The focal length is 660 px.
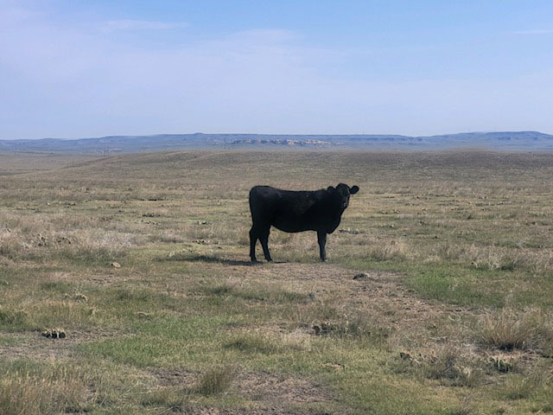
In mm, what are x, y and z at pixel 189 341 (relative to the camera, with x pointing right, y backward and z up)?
(-1252, -9523, -1938)

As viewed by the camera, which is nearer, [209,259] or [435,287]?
[435,287]

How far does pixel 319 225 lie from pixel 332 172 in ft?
204

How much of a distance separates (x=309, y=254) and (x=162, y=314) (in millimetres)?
7941

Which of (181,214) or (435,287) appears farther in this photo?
(181,214)

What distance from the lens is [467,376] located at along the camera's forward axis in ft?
26.0

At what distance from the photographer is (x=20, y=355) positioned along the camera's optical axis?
28.8 ft

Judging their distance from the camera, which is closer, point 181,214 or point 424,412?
point 424,412

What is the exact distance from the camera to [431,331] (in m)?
10.3

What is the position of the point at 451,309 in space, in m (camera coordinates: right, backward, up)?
(3.20, -12.08, -1.87)

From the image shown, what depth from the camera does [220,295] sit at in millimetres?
12898

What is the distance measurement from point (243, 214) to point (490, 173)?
5075 cm

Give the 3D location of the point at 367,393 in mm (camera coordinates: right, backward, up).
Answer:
(1029, -7457, -2103)

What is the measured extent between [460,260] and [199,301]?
7.94 meters

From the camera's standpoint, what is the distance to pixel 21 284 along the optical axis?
13766 mm

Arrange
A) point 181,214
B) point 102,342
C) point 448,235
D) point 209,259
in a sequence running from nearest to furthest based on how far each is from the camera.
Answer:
point 102,342 → point 209,259 → point 448,235 → point 181,214

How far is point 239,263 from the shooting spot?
56.4 feet

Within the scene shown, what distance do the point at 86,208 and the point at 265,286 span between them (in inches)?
832

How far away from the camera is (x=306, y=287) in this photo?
1373 centimetres

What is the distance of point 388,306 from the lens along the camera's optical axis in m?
12.0

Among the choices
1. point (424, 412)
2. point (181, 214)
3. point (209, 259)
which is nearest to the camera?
point (424, 412)

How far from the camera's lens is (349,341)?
9.57m

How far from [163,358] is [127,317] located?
8.31ft
